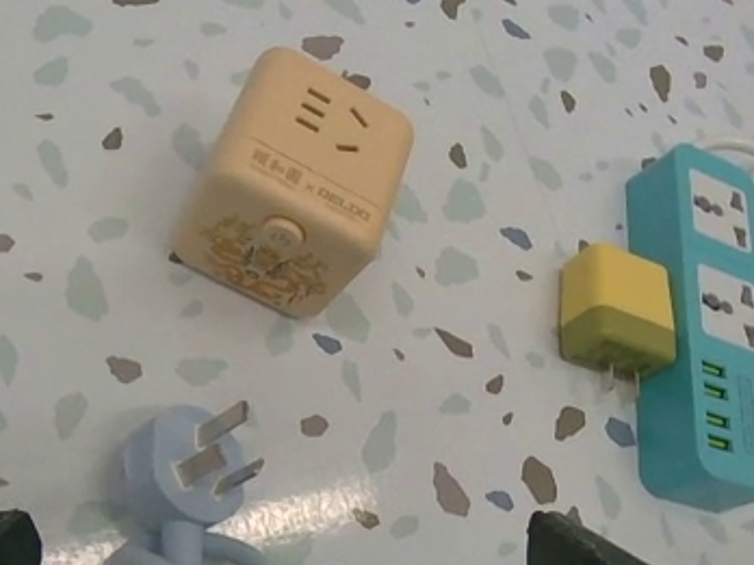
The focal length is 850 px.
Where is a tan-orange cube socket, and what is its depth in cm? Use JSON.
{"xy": [284, 219], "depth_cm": 24.9}
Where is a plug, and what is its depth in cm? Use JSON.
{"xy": [185, 470], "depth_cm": 23.9}
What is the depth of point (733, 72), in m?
0.469
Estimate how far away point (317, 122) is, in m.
0.257
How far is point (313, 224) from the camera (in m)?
0.248
